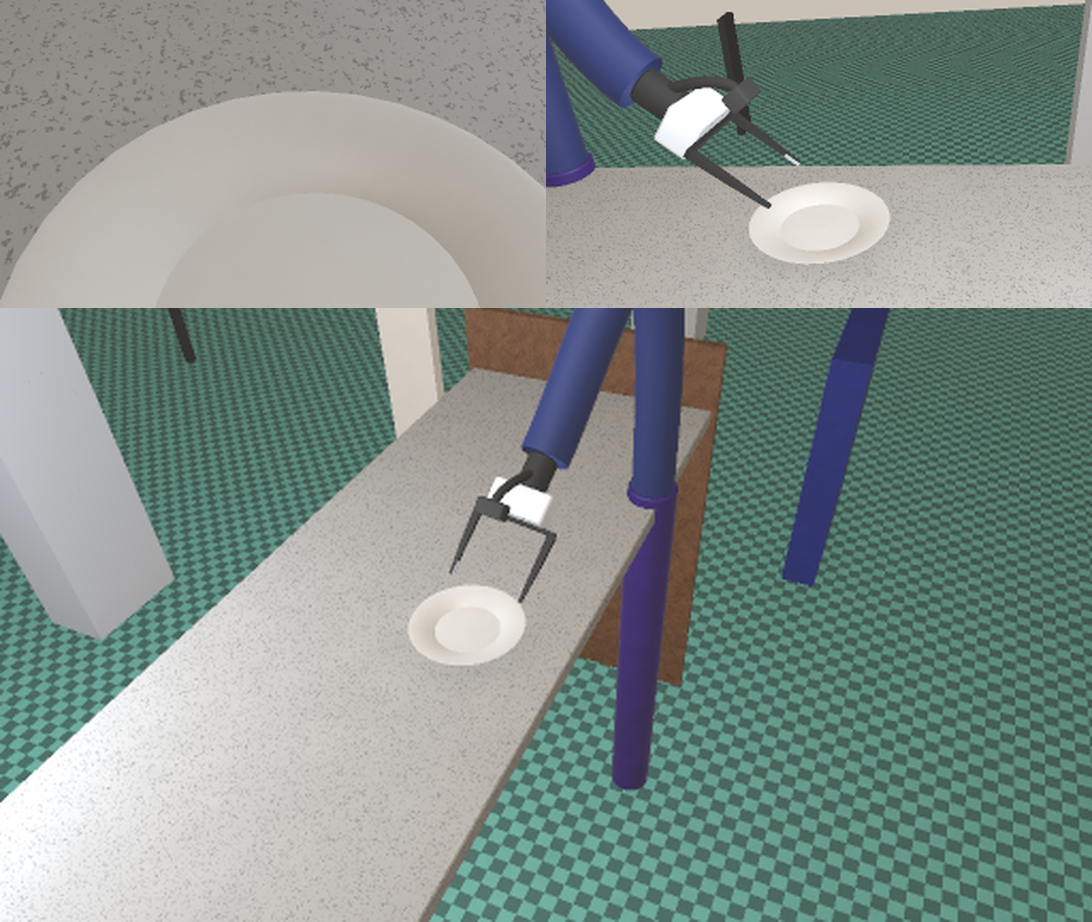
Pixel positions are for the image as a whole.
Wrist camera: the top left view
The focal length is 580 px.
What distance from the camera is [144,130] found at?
0.220m

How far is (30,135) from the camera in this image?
0.219 metres

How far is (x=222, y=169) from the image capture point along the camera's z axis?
0.640 ft

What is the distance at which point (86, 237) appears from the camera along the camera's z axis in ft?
0.574

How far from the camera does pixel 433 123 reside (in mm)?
202

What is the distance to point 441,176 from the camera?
19.1 centimetres

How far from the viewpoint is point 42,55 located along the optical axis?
0.247m

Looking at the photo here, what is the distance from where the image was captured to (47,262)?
16.8 cm

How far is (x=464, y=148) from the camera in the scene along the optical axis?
0.195 m

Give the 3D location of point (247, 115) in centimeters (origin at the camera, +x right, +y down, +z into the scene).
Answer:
(-0.9, -1.3, 20.6)
